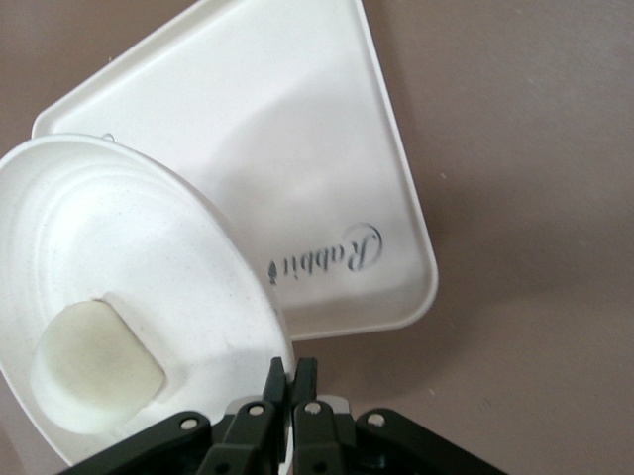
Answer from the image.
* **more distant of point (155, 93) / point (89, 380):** point (155, 93)
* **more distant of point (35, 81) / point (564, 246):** point (35, 81)
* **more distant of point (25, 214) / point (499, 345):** point (499, 345)
